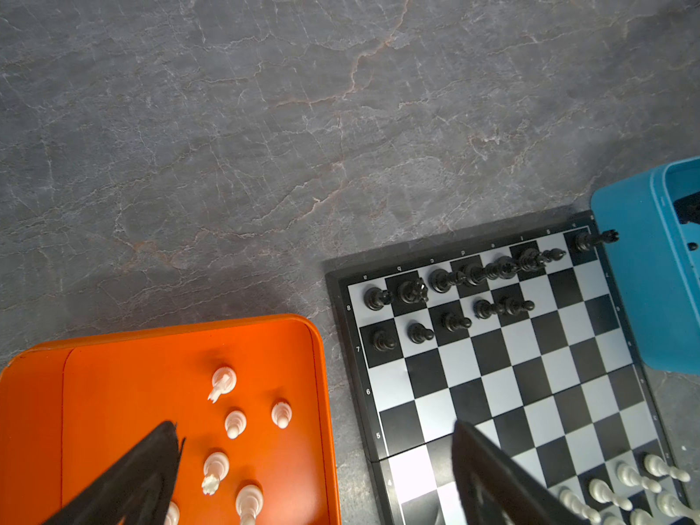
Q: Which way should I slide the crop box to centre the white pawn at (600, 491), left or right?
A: Right
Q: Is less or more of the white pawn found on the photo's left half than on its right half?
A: Less
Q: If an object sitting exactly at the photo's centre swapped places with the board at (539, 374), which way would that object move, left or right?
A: Right
